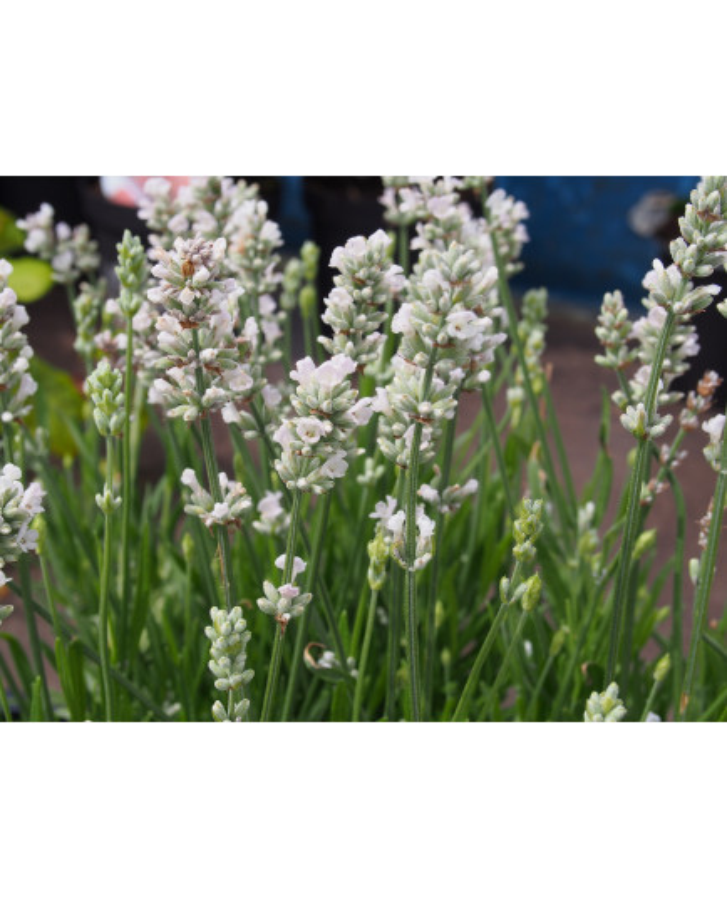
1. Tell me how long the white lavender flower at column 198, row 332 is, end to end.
Approx. 3.9 cm
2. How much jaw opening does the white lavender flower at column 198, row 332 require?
Approx. 2.2 cm
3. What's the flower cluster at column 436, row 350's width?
Approx. 2.3 cm
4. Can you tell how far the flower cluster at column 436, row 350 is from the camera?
Approx. 36.1 cm
